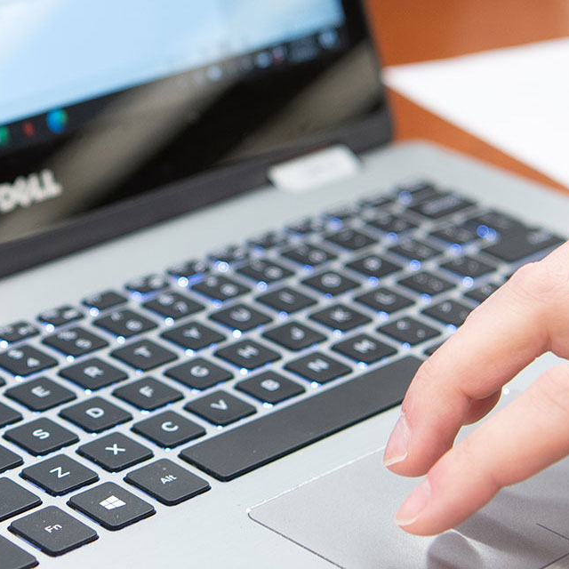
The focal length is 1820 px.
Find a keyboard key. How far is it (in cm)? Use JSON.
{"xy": [302, 421], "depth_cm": 53.0}
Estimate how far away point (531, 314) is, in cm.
48.1
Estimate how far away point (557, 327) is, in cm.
48.1
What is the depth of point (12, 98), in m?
0.643
